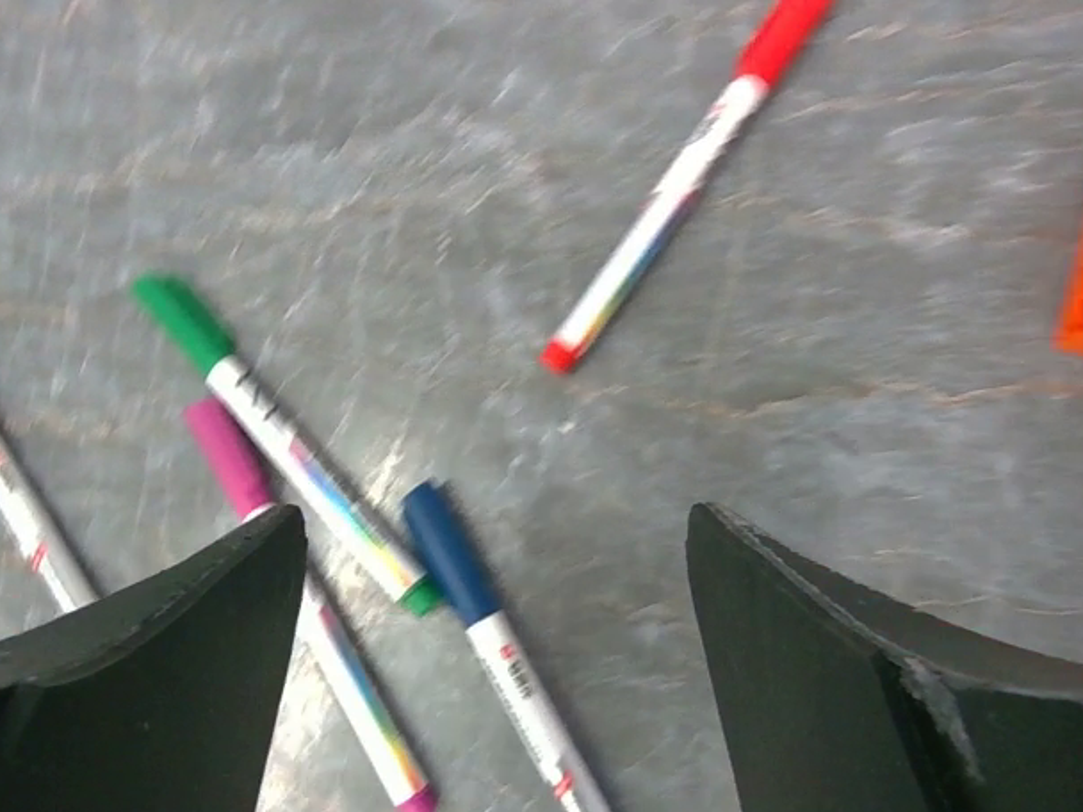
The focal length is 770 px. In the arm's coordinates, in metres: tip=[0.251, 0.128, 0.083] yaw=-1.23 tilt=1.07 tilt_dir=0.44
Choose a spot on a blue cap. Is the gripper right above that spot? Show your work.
Blue cap: at (442, 544)
Spot straight below the gripper: (545, 533)
Gap right in the image: about -0.028 m
Gap up in the image: about -0.003 m
Image right, in the arm's axes = (cos(yaw), sin(yaw)) = (cos(-1.23), sin(-1.23)) = (0.334, -0.942)
Image up, in the arm's axes = (-sin(yaw), cos(yaw)) = (0.942, 0.334)
Move = gap right * image right + gap up * image up = -0.028 * (0.334, -0.942) + (-0.003) * (0.942, 0.334) = (-0.012, 0.025) m
New position = tip + move = (0.251, 0.128) + (-0.012, 0.025) = (0.239, 0.153) m
Distance to move = sqrt((-0.012)^2 + 0.025^2) = 0.028 m
Lined up (within 0.02 m)? 0.028 >= 0.02, so no
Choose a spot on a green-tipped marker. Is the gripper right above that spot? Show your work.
Green-tipped marker: at (170, 301)
Spot straight below the gripper: (545, 533)
Gap right in the image: about -0.119 m
Gap up in the image: about 0.074 m
Image right, in the arm's axes = (cos(yaw), sin(yaw)) = (cos(-1.23), sin(-1.23)) = (0.334, -0.942)
Image up, in the arm's axes = (-sin(yaw), cos(yaw)) = (0.942, 0.334)
Move = gap right * image right + gap up * image up = -0.119 * (0.334, -0.942) + 0.074 * (0.942, 0.334) = (0.030, 0.137) m
New position = tip + move = (0.251, 0.128) + (0.030, 0.137) = (0.281, 0.265) m
Distance to move = sqrt(0.030^2 + 0.137^2) = 0.140 m
Lined up (within 0.02 m)? 0.140 >= 0.02, so no
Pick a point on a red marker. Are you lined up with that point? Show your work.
Red marker: at (766, 66)
Spot straight below the gripper: (545, 533)
Gap right in the image: about 0.067 m
Gap up in the image: about 0.131 m
Image right, in the arm's axes = (cos(yaw), sin(yaw)) = (cos(-1.23), sin(-1.23)) = (0.334, -0.942)
Image up, in the arm's axes = (-sin(yaw), cos(yaw)) = (0.942, 0.334)
Move = gap right * image right + gap up * image up = 0.067 * (0.334, -0.942) + 0.131 * (0.942, 0.334) = (0.146, -0.019) m
New position = tip + move = (0.251, 0.128) + (0.146, -0.019) = (0.397, 0.109) m
Distance to move = sqrt(0.146^2 + (-0.019)^2) = 0.147 m
Lined up (within 0.02 m)? 0.147 >= 0.02, so no
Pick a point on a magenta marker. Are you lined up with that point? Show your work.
Magenta marker: at (216, 431)
Spot straight below the gripper: (545, 533)
Gap right in the image: about -0.099 m
Gap up in the image: about 0.031 m
Image right, in the arm's axes = (cos(yaw), sin(yaw)) = (cos(-1.23), sin(-1.23)) = (0.334, -0.942)
Image up, in the arm's axes = (-sin(yaw), cos(yaw)) = (0.942, 0.334)
Move = gap right * image right + gap up * image up = -0.099 * (0.334, -0.942) + 0.031 * (0.942, 0.334) = (-0.004, 0.104) m
New position = tip + move = (0.251, 0.128) + (-0.004, 0.104) = (0.247, 0.232) m
Distance to move = sqrt((-0.004)^2 + 0.104^2) = 0.104 m
Lined up (within 0.02 m)? 0.104 >= 0.02, so no
